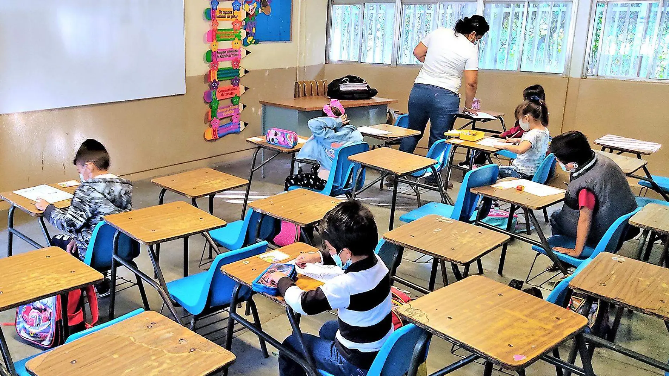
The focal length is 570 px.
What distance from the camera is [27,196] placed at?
3.19 meters

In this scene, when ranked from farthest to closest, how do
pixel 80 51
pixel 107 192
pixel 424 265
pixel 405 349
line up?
pixel 80 51 → pixel 424 265 → pixel 107 192 → pixel 405 349

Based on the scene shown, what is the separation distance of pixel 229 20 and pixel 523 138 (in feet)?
11.7

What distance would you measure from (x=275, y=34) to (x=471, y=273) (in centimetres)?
440

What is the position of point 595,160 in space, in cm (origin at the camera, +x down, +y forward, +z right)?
(-15, 317, 144)

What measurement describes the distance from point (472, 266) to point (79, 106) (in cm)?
368

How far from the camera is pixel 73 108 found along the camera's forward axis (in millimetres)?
5090

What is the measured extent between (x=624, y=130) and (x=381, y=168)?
12.4 ft

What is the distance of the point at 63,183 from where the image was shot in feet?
11.5

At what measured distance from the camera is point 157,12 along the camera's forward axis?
5.59 meters

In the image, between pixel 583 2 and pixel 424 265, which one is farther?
pixel 583 2

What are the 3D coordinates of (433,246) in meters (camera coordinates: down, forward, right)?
(0.27, 2.62, 0.45)

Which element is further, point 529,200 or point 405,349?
point 529,200

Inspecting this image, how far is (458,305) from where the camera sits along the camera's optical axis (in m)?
1.96

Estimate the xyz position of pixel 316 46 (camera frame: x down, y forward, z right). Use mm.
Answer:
(-1915, 7758, -246)

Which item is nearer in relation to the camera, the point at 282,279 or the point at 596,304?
the point at 282,279

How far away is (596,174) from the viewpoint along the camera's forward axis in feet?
10.3

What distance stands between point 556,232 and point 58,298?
9.06ft

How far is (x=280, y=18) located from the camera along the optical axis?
7.06 metres

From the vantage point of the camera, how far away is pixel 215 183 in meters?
3.55

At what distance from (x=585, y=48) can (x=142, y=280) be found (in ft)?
17.6

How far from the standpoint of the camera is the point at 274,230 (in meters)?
3.22

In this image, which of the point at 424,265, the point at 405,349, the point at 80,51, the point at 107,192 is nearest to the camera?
the point at 405,349
